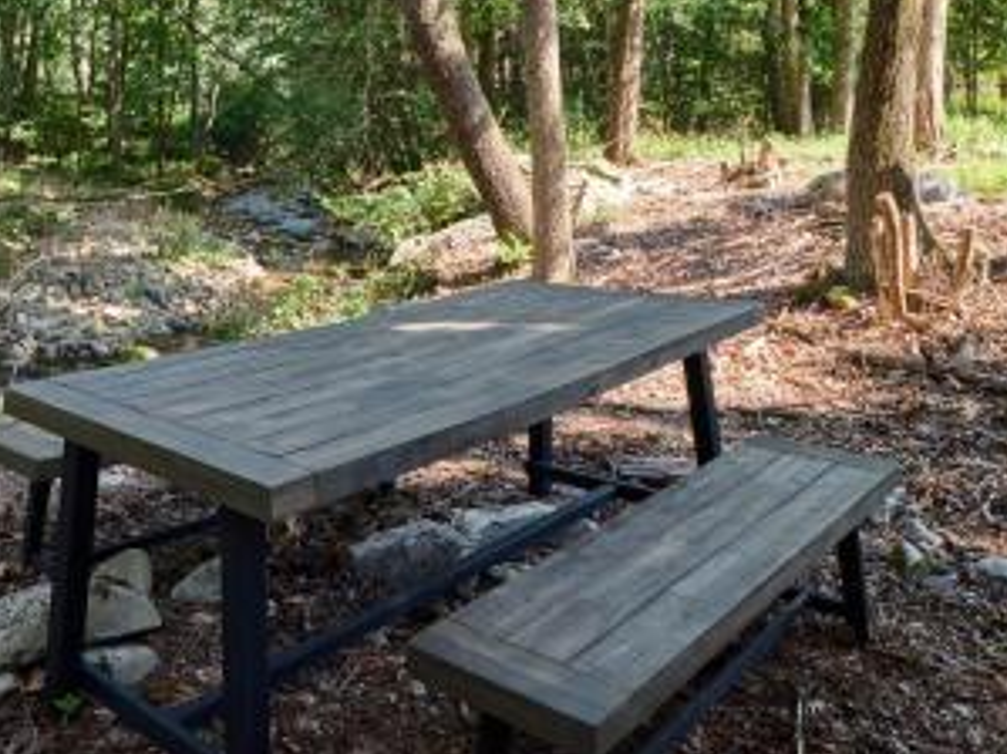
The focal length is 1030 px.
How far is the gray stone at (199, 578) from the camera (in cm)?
309.6
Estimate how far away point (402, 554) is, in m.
3.16
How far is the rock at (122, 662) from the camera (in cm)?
268.2
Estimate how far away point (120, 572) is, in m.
3.09
